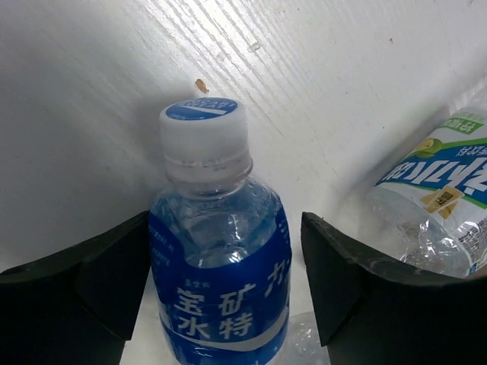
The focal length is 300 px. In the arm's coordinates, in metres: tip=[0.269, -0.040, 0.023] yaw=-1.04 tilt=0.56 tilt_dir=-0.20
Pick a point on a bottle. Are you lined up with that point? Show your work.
Bottle: pixel (221, 246)
Spot straight below the gripper: (227, 218)
Gap right in the picture ≈ -0.018 m
Gap up in the picture ≈ 0.021 m, after correcting for the viewing angle (in raw pixels, the point is below the landing spot)
Picture right, in the arm's axes = (cos(yaw), sin(yaw)) = (cos(-1.04), sin(-1.04)) = (0.506, -0.862)
Picture up, in the arm's axes = (-sin(yaw), cos(yaw)) = (0.862, 0.506)
Move = gap right · picture right + gap up · picture up = -0.018 · (0.506, -0.862) + 0.021 · (0.862, 0.506) = (0.009, 0.026) m
Target = tip + move = (0.269, -0.040) + (0.009, 0.026) = (0.278, -0.014) m
Length of the move = √(0.009² + 0.026²) = 0.028 m
Lined up (within 0.02 m)? 0.028 ≥ 0.02, so no
